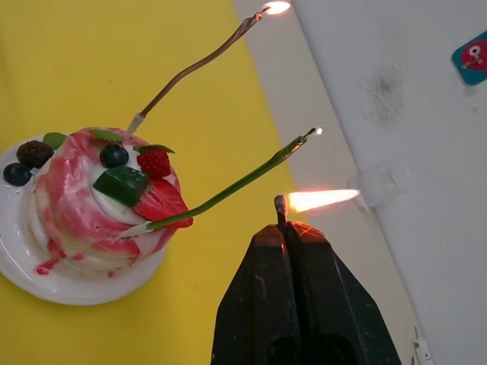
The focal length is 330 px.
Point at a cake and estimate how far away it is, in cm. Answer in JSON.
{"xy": [104, 182], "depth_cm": 17.2}
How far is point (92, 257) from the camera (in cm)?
18.1
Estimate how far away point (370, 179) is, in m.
0.597
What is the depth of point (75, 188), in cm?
17.0
